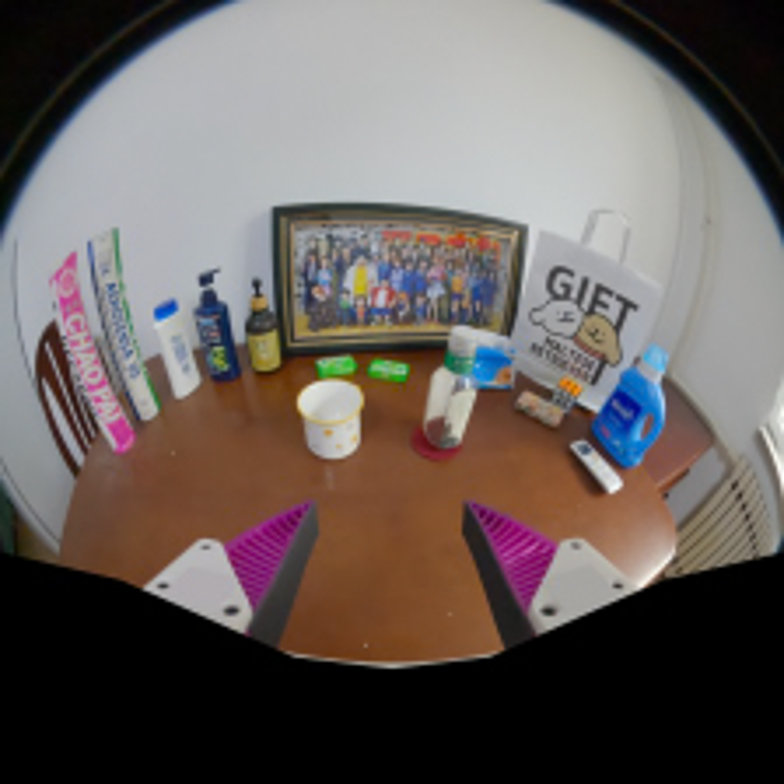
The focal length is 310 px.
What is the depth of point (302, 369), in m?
0.64
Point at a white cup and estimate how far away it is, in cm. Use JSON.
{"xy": [334, 421], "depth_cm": 40.5}
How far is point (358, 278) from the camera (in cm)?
63.4
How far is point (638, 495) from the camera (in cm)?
41.9
